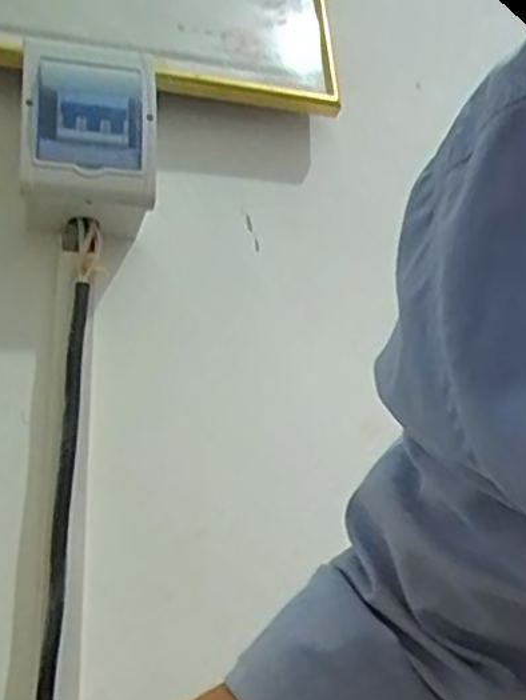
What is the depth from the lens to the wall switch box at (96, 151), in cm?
61.7
